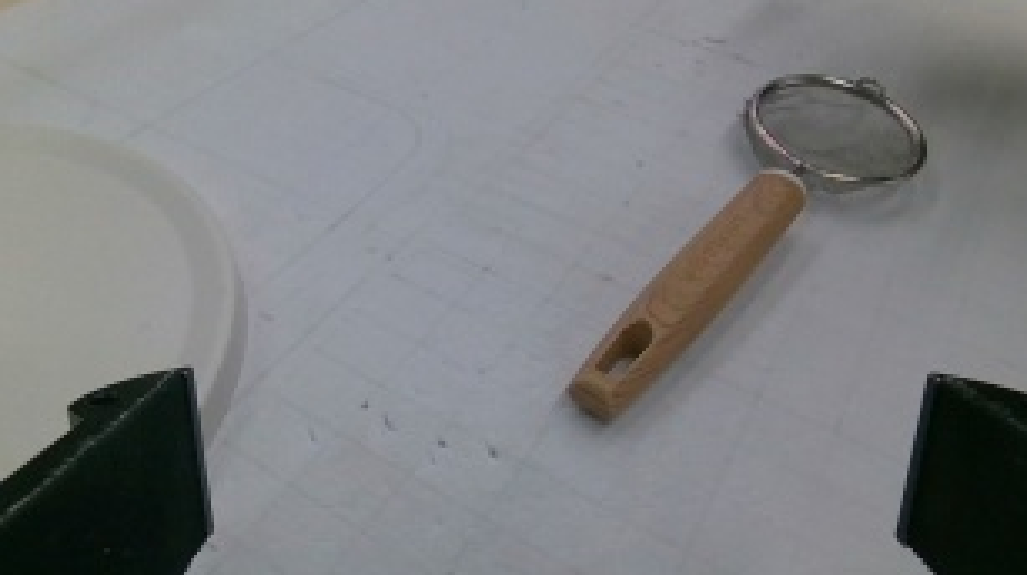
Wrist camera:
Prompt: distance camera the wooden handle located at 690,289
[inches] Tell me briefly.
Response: The distance from the camera to the wooden handle located at 690,289 is 8.6 inches.

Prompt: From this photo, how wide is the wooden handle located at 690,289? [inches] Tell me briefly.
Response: The wooden handle located at 690,289 has a width of 0.8 inches.

